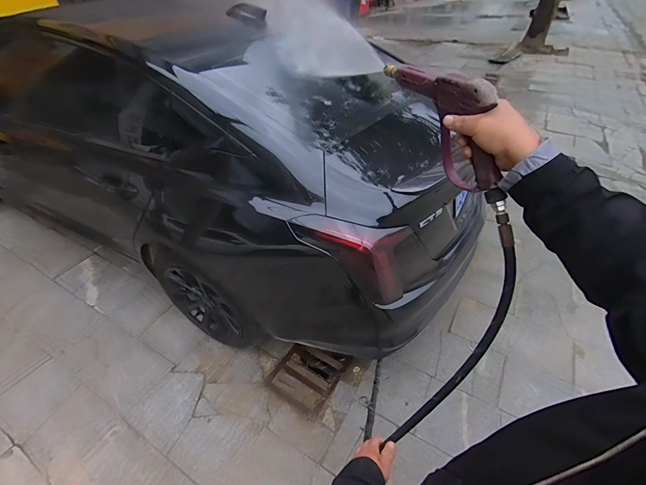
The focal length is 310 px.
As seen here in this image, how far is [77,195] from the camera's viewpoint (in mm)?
1891

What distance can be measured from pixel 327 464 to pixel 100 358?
1.391 meters

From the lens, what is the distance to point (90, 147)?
1.585m

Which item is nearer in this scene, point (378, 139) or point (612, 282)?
point (612, 282)

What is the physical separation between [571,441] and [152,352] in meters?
2.038

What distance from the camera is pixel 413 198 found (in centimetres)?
108.8

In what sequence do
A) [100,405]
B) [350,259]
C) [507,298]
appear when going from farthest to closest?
1. [100,405]
2. [350,259]
3. [507,298]

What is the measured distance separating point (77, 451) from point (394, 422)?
1453 mm

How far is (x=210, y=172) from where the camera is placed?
190.5 cm

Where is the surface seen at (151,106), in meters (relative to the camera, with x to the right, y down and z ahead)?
(-1.236, -0.982, 2.254)

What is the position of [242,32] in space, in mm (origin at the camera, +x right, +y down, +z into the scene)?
(-398, -1038, 1543)

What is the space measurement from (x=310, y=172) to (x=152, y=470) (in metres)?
1.452

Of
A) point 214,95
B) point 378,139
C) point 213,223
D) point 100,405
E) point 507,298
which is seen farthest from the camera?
point 378,139

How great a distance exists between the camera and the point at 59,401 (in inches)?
62.62

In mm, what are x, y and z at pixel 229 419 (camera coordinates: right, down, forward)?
(-455, 858, 1509)

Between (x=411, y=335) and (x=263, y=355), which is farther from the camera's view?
(x=263, y=355)

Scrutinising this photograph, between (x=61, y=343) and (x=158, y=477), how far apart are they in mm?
1066

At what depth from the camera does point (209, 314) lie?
5.733 feet

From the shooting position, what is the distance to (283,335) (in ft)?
4.731

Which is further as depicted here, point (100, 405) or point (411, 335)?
point (100, 405)

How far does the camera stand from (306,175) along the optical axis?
1208 millimetres

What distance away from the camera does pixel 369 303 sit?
1.157 metres

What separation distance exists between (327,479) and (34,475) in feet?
4.129
